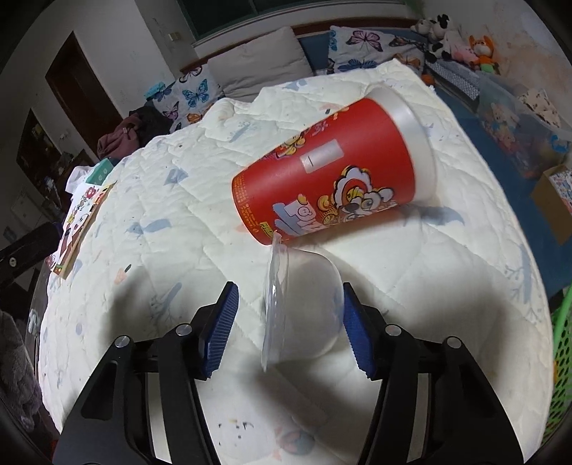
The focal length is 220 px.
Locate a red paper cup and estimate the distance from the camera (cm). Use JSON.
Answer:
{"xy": [332, 171], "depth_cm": 11.2}

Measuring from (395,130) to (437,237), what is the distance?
0.269 ft

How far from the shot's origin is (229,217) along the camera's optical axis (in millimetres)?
200

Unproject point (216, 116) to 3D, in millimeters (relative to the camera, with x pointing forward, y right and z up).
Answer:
(359, -135, 216)

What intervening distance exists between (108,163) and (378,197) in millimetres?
730

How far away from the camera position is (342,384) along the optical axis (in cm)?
9.9

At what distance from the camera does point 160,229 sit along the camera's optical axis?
0.225 metres

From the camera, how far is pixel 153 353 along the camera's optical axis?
0.062 meters

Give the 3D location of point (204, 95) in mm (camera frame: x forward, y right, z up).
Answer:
(1224, -573, 924)

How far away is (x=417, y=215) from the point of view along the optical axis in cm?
14.5

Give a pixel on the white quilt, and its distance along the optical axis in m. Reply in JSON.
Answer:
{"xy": [178, 222], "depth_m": 0.222}

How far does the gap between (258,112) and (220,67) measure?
4.017 feet

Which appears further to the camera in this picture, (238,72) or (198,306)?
(238,72)

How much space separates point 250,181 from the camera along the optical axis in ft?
0.430

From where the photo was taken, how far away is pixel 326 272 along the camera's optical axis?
0.340 feet

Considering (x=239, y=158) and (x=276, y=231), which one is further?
(x=239, y=158)

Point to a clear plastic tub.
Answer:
[303, 304]

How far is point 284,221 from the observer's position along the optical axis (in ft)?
0.423

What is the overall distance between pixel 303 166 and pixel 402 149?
5.5 cm

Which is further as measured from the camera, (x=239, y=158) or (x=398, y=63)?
(x=398, y=63)

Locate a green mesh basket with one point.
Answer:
(562, 357)
